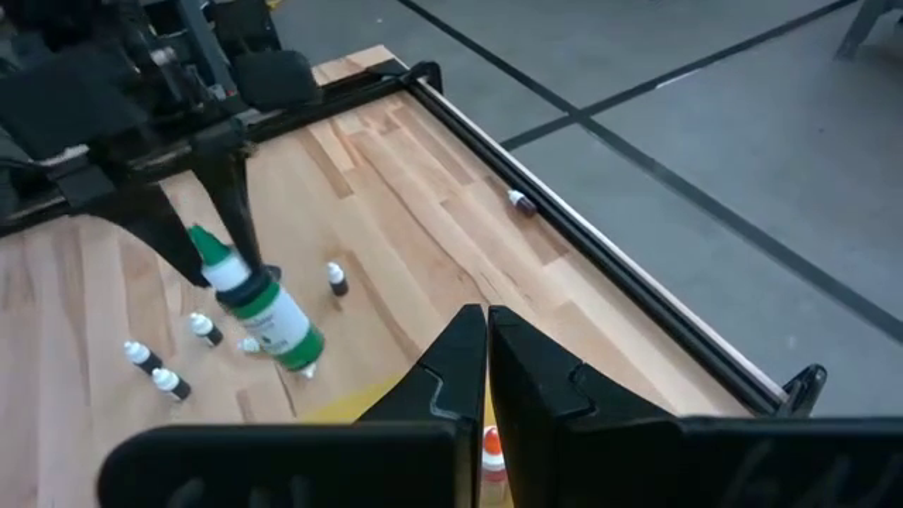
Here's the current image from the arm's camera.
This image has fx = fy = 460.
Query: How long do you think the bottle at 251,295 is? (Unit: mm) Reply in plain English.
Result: Best guess, 120 mm.
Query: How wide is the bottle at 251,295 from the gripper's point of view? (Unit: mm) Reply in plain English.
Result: About 30 mm across.
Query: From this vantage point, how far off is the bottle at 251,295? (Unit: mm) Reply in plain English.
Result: Close to 276 mm.
